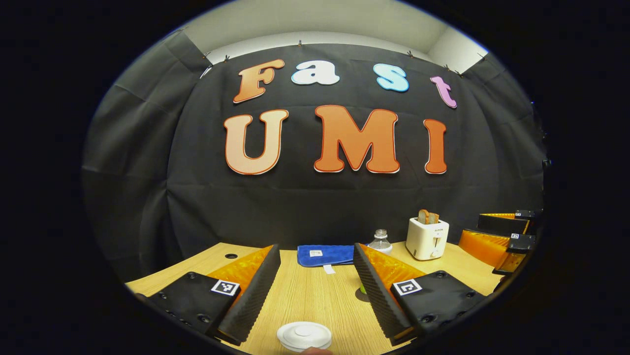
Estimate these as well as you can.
Looking at the wooden bench at pixel (310, 296) and point (355, 203), the camera sits closer to the wooden bench at pixel (310, 296).
From the viewpoint of this photo, point (412, 206) is 552mm away.
The distance of point (412, 206) from the wooden bench at pixel (310, 296) is about 526mm.
From where the picture was taken, point (426, 124) is about 557mm away.
Point (200, 182) is at a depth of 577mm.
